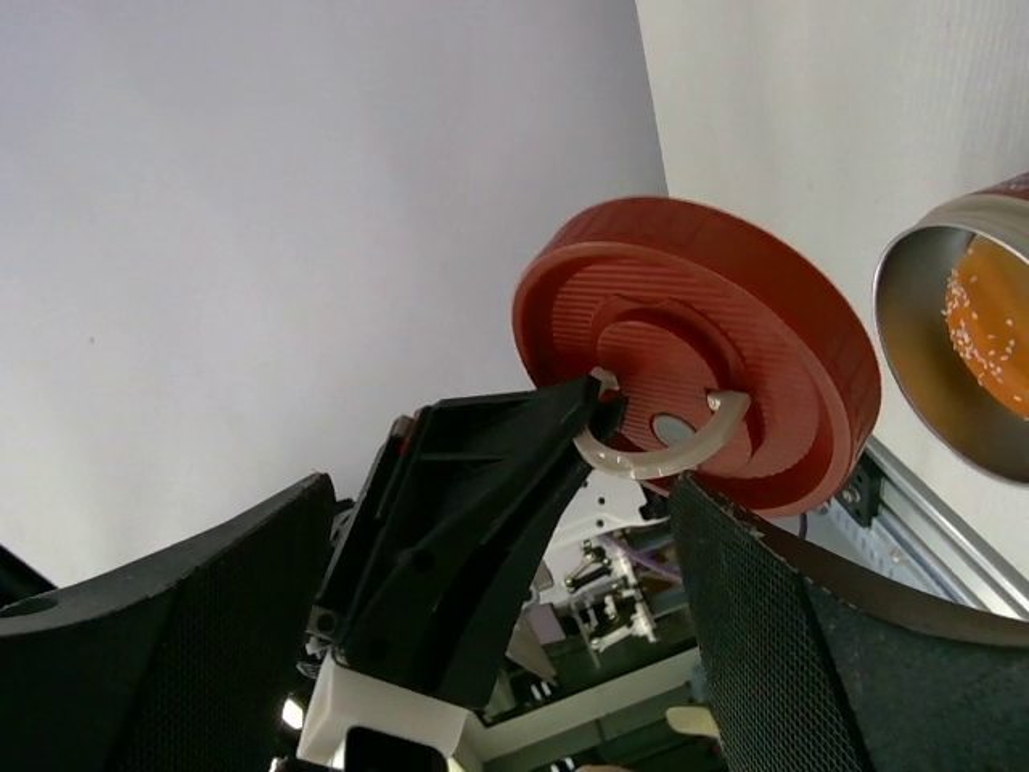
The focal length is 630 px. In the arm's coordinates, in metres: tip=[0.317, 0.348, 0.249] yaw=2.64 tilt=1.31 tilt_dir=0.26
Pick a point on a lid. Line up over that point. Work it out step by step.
Lid: at (756, 322)
Spot straight below the gripper: (841, 354)
Gap right in the picture ~ -0.014 m
Gap up in the picture ~ -0.004 m
Picture right, in the arm's axes = (cos(yaw), sin(yaw)) = (cos(2.64), sin(2.64)) = (-0.877, 0.481)
Picture up, in the arm's axes = (-sin(yaw), cos(yaw)) = (-0.481, -0.877)
Move = gap right * picture right + gap up * picture up = -0.014 * (-0.877, 0.481) + (-0.004) * (-0.481, -0.877) = (0.014, -0.003) m
Goal = tip + move = (0.317, 0.348) + (0.014, -0.003) = (0.331, 0.345) m
Length of the move = sqrt(0.014**2 + (-0.003)**2) = 0.014 m
Already lined up (within 0.02 m)? 0.014 < 0.02, so yes
